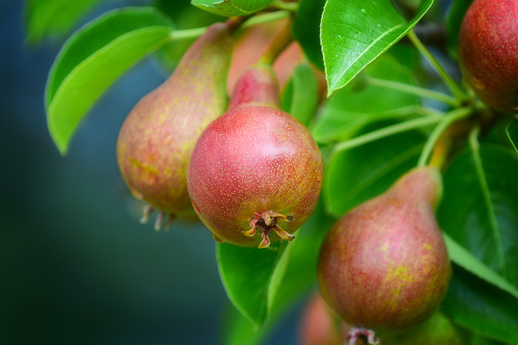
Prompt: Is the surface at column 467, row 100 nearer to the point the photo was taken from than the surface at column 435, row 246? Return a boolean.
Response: False

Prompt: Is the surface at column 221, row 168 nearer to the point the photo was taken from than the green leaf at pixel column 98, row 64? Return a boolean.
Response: True

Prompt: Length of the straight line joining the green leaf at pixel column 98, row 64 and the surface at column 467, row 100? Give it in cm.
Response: 19

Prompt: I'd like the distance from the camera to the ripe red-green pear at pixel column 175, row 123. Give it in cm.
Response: 36

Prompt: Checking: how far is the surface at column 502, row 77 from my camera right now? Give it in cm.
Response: 35

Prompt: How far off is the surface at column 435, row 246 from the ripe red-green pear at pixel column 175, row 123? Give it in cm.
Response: 12

